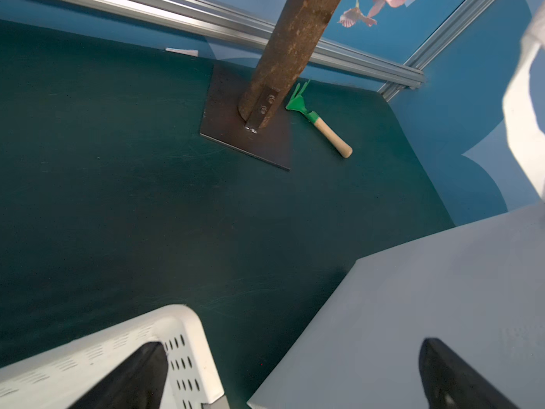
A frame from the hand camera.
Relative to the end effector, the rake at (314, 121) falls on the right.
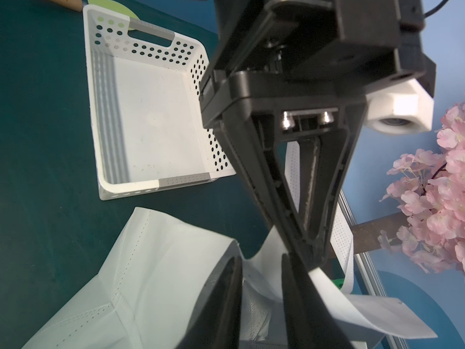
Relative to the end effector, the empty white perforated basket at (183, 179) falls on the left.
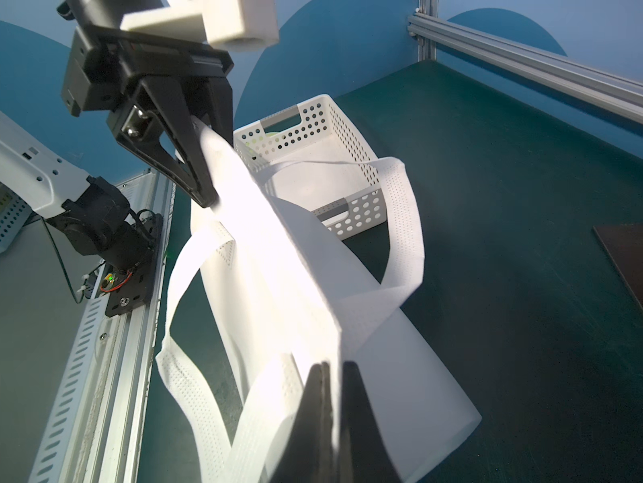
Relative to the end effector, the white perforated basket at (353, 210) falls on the right.
